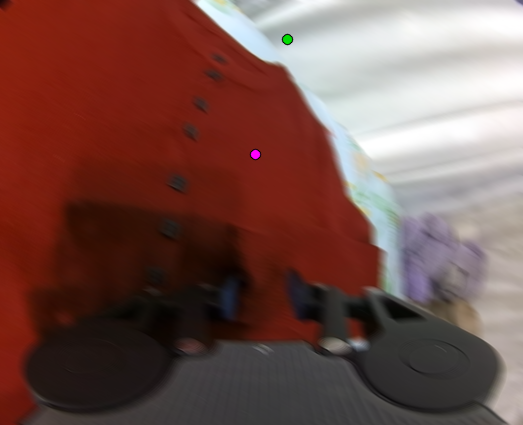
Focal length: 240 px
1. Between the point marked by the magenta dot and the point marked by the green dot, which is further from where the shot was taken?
the point marked by the green dot
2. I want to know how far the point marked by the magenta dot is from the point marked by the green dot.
0.279 meters
